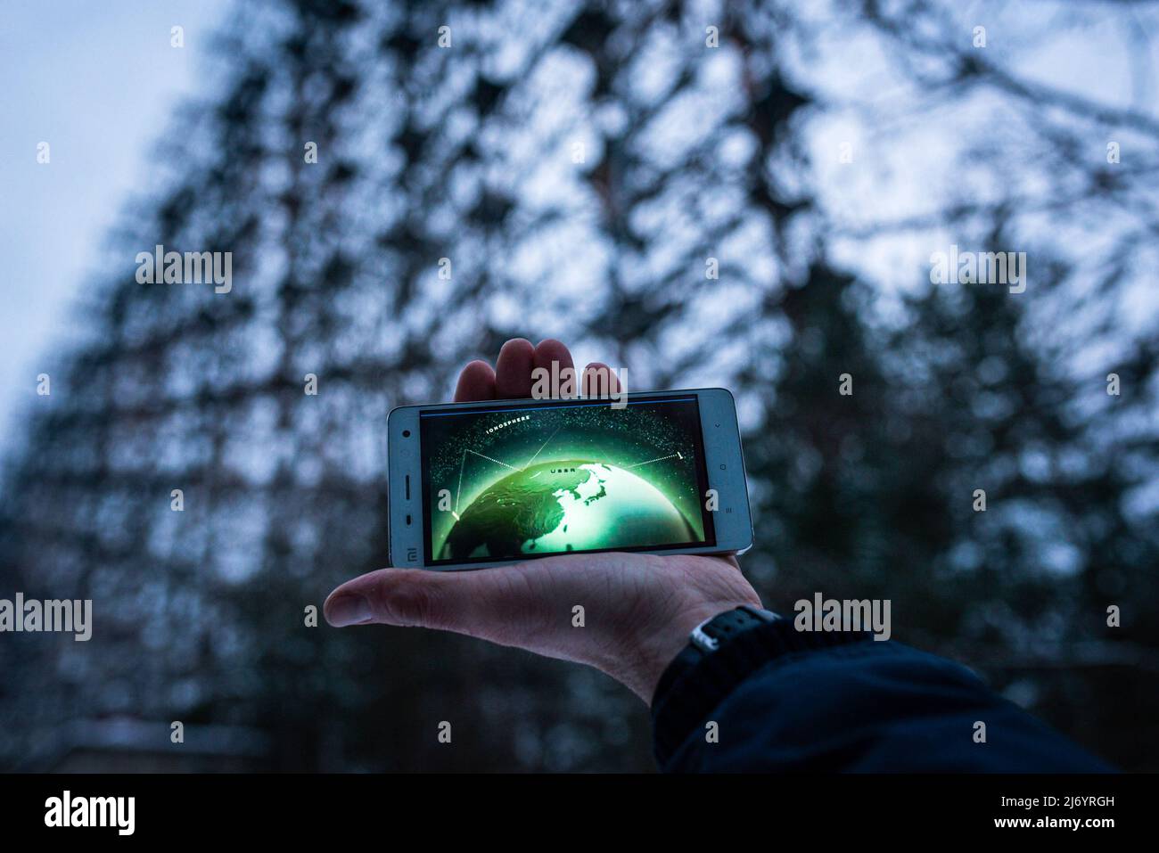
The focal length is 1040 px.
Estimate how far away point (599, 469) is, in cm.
40.7
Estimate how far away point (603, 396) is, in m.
0.414
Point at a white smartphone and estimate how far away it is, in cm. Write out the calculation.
Position in the image: (564, 479)
Edges: (390, 489), (742, 468)
Span in the image = sqrt((742 - 390)**2 + (489 - 468)**2) = 353 px
Actual span ~ 13.7 cm
Distance = focal length * actual span / span in the image = 1040 * 13.7 / 353 = 40.4 cm
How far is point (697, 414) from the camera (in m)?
0.421
